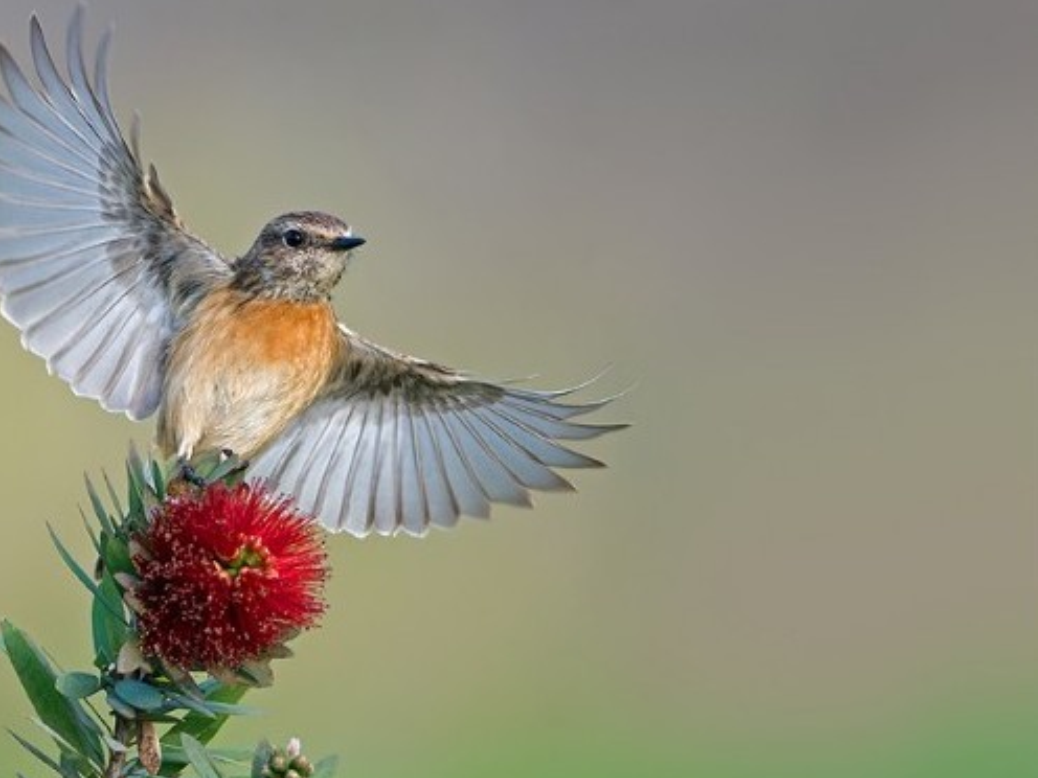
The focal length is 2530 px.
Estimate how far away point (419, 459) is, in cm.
85.1
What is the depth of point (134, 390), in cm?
84.7
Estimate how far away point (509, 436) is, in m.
0.84
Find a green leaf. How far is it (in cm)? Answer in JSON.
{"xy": [51, 695], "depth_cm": 60.4}
